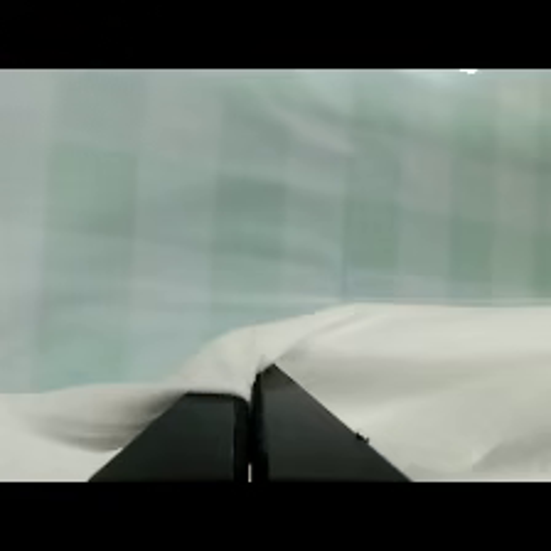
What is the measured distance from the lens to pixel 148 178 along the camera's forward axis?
27.3 cm

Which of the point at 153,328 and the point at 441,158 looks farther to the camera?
the point at 441,158

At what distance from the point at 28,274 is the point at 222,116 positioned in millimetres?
119

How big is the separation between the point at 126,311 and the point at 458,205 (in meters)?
0.214

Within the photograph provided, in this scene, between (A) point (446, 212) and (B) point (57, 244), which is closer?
(B) point (57, 244)

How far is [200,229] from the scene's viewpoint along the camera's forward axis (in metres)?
0.284

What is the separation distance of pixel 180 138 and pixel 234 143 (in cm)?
2.8

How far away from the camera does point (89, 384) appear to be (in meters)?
0.256

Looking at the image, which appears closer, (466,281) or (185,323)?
(185,323)

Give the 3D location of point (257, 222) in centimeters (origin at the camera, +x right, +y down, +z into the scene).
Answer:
(0.0, -3.1, 29.8)

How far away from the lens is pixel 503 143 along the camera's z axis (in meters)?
0.379

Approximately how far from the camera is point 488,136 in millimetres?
373

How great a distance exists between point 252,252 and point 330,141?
7.8cm

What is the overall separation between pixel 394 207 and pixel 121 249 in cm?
15.9

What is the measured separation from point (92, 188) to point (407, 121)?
0.187m

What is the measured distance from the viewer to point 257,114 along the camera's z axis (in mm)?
299

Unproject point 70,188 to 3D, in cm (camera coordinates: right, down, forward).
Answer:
(-8.1, -4.2, 25.7)

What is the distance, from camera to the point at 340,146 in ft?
1.056

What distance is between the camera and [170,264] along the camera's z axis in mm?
277

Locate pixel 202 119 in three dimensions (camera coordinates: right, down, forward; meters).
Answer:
(-0.026, -0.080, 0.286)

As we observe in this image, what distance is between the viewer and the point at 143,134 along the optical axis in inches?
10.72
